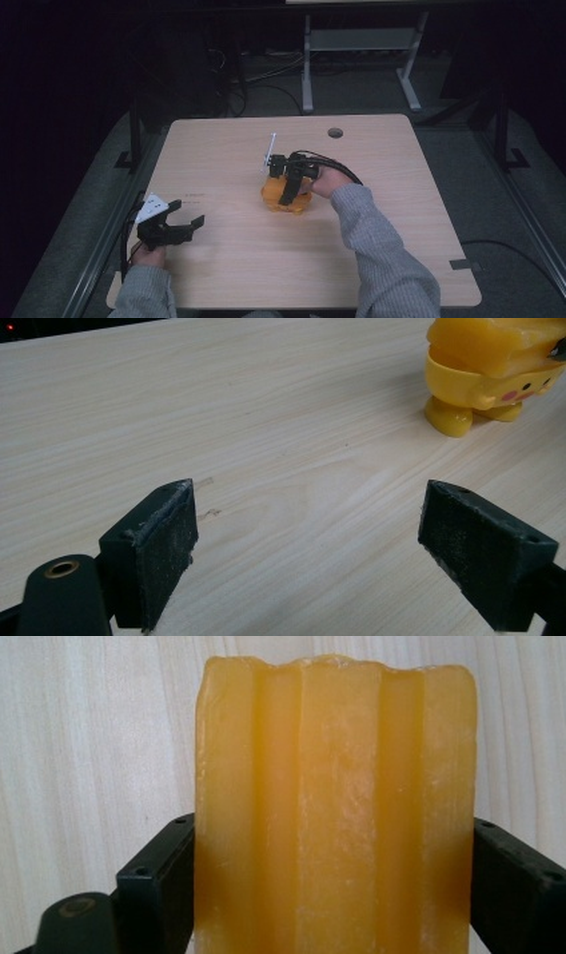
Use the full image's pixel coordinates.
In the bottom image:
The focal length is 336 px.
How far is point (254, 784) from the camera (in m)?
0.075
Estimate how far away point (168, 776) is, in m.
0.165
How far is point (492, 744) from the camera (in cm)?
17.3
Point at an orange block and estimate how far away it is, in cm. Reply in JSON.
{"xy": [335, 830], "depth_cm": 7.4}
